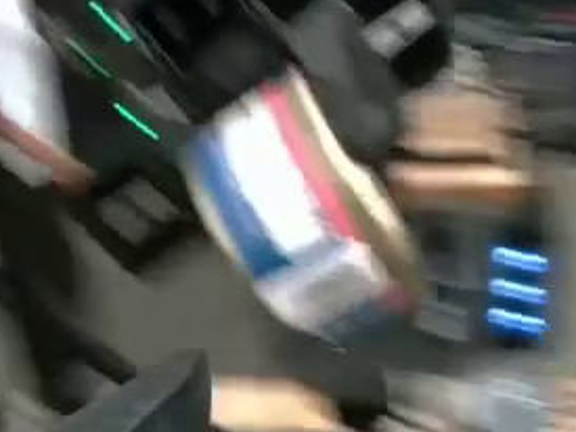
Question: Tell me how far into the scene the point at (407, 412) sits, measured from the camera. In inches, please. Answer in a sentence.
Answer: In this image, the depth of the point at (407, 412) is roughly 28 in.

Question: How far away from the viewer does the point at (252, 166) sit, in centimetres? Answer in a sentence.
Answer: The depth of the point at (252, 166) is 20 cm.

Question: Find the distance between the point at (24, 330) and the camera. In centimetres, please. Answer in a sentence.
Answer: Relative to the camera, the point at (24, 330) sits at a depth of 74 cm.

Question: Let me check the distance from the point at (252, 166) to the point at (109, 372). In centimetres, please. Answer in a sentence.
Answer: As the crow flies, the point at (252, 166) to the point at (109, 372) is 61 cm.

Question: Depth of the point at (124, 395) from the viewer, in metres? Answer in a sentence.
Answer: The z-distance from the camera to the point at (124, 395) is 0.09 m.

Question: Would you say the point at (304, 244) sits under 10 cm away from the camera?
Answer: no

